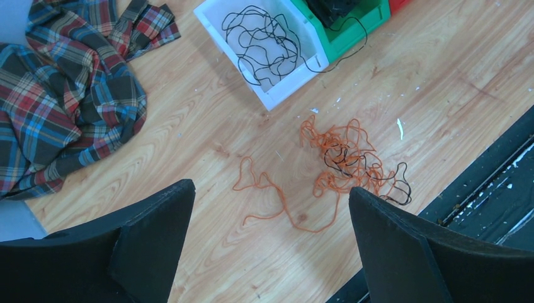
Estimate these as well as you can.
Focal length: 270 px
To grasp the green plastic bin seen at (x=342, y=40), the jaws have to slide right.
Distance from the fingertips to the white plastic bin seen at (x=312, y=50): 0.32 m.
